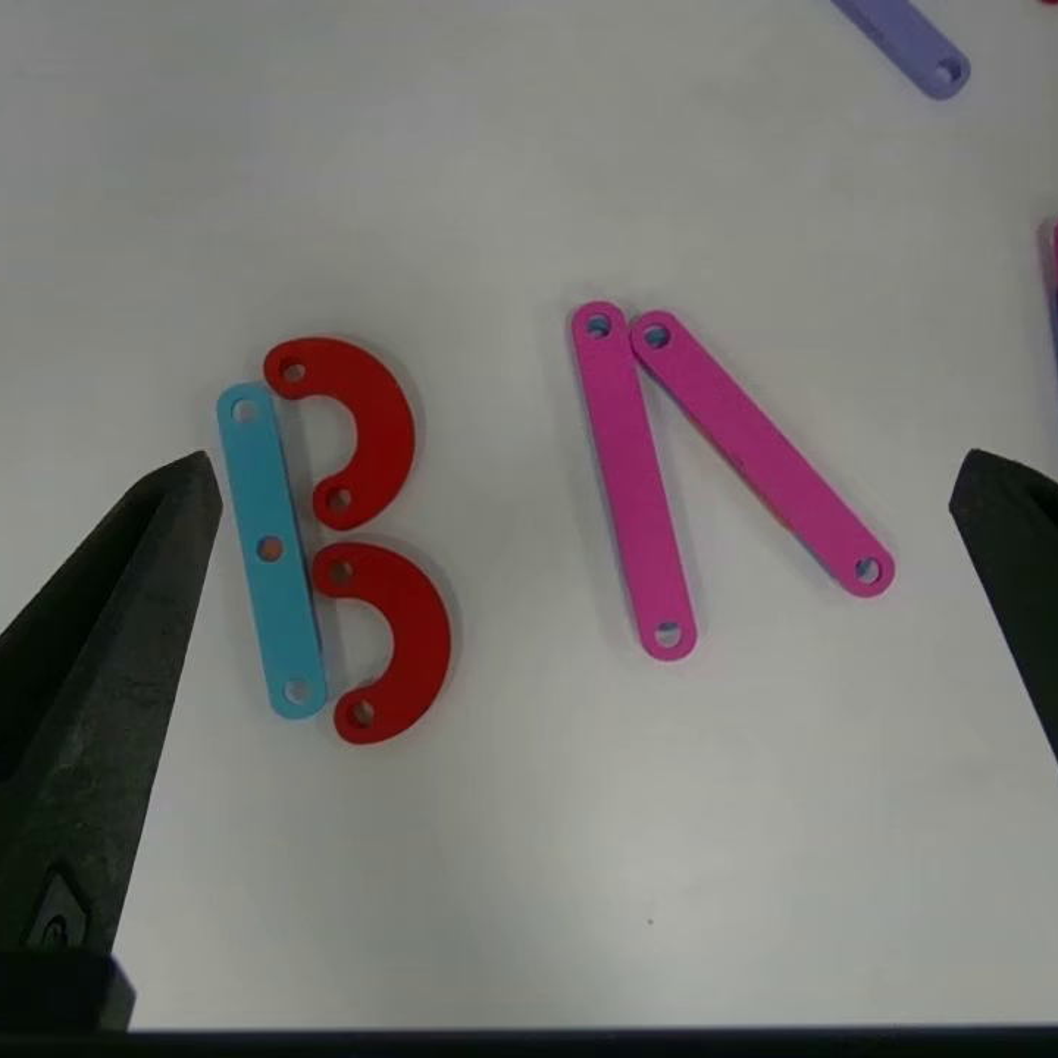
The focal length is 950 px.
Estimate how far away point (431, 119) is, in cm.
36.5
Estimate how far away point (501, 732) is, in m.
0.339
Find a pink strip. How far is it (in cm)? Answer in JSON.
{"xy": [776, 472], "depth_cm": 33.9}
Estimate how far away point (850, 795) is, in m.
0.337
